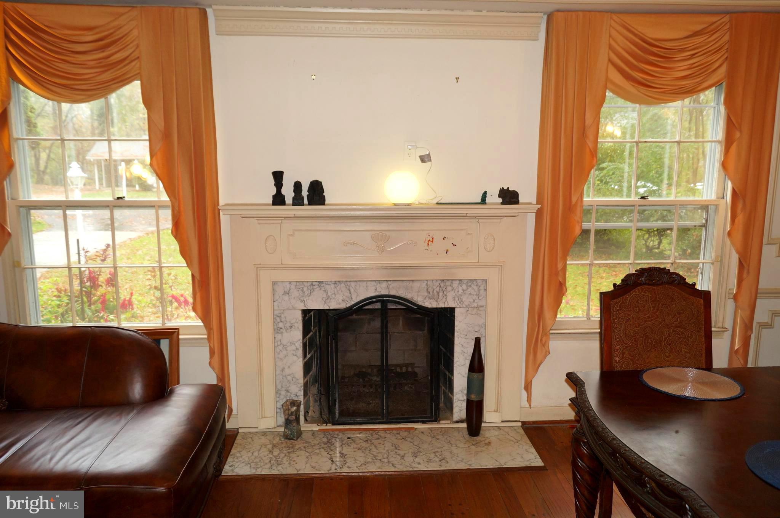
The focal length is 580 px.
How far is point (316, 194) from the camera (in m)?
3.23
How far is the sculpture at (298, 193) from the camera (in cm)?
322.5
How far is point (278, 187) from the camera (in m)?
3.20
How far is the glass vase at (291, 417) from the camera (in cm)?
345.7
